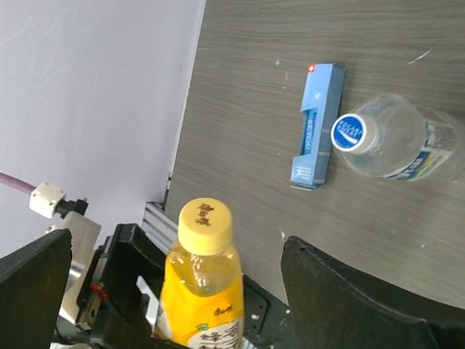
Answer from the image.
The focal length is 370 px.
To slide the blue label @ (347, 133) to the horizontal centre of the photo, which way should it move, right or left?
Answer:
left
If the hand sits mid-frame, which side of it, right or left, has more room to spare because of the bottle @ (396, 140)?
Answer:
left
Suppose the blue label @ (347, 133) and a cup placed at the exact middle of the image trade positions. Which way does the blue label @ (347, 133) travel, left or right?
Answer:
left
